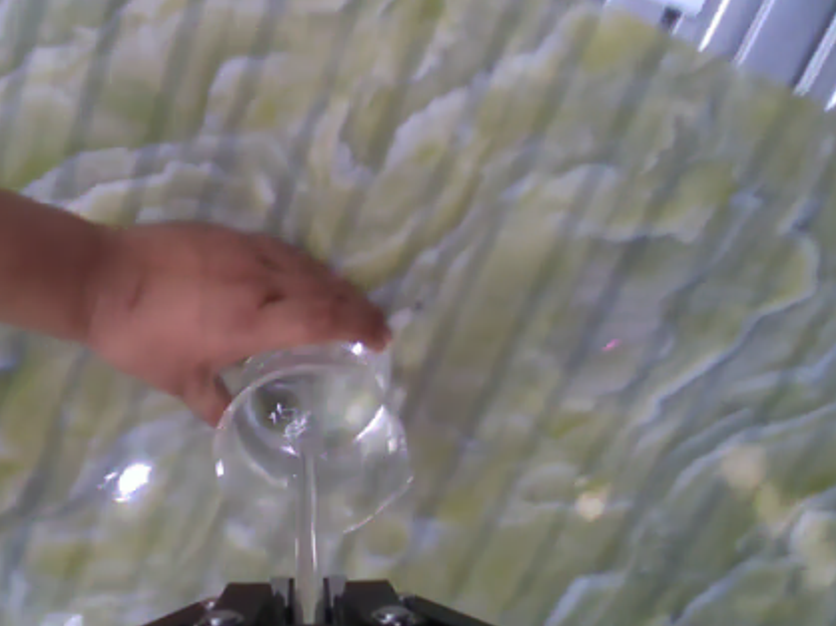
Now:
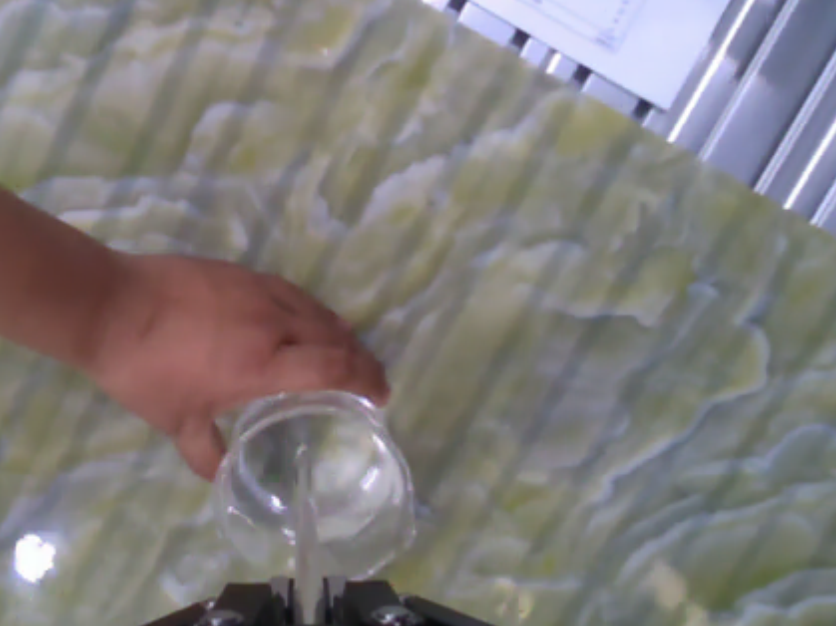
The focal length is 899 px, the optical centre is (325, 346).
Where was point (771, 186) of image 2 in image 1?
[813, 85]
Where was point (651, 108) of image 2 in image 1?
[679, 15]
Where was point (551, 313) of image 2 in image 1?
[587, 239]
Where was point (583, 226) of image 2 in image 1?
[616, 146]
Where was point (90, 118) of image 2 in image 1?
[108, 89]
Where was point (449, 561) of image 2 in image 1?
[499, 491]
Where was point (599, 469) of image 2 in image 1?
[646, 390]
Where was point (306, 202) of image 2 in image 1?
[328, 151]
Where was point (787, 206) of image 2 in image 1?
[831, 104]
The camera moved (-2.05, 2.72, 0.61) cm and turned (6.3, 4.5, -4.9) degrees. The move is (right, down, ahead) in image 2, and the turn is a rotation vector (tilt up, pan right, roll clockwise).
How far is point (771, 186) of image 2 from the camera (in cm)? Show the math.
In image 1: (813, 85)
Lens distortion: small
Without the rotation = (813, 85) rotated by (-6.3, -4.5, 4.9) degrees = (731, 234)
Parallax in y = 234 - 186 = 48 px
Pixels from centre = 234 - 346 = -112 px
Depth = (focal length · move down - pixels from centre · move ahead) / parallax = (899 · 2.72 - (-112) · 0.61) / 48 = (2445.28 - (-68.32)) / 48 = 2513.6 / 48 = 52.4 cm
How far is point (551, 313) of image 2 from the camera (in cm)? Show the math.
In image 1: (587, 239)
Lens distortion: small
Without the rotation = (587, 239) rotated by (-6.3, -4.5, 4.9) degrees = (514, 359)
Parallax in y = 359 - 313 = 46 px
Pixels from centre = 359 - 346 = 13 px
Depth = (focal length · move down - pixels from centre · move ahead) / parallax = (899 · 2.72 - 13 · 0.61) / 46 = (2445.28 - 7.93) / 46 = 2437.35 / 46 = 53.0 cm
